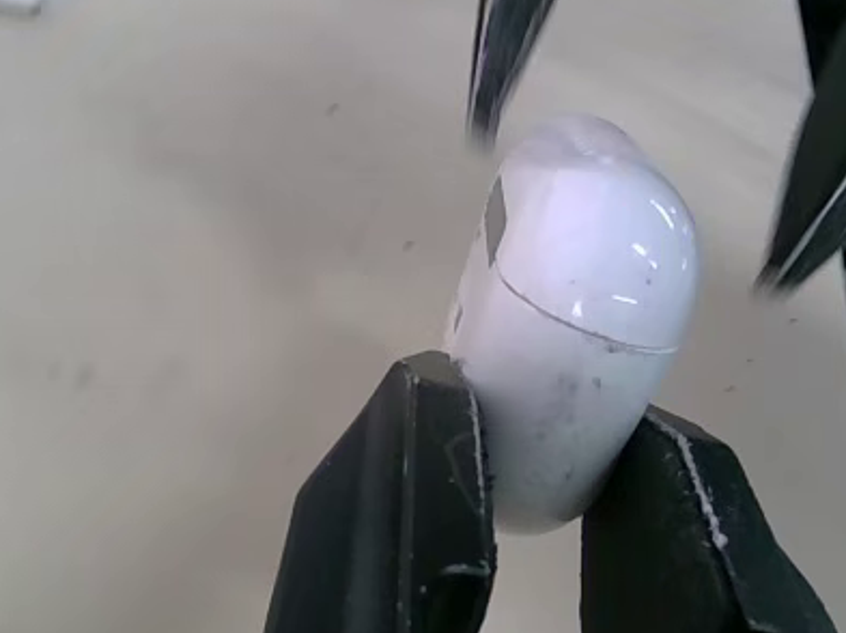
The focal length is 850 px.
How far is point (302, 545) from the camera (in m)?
0.067
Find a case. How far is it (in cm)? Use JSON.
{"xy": [575, 326], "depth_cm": 7.5}
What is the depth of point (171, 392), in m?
0.142
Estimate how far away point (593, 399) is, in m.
0.078
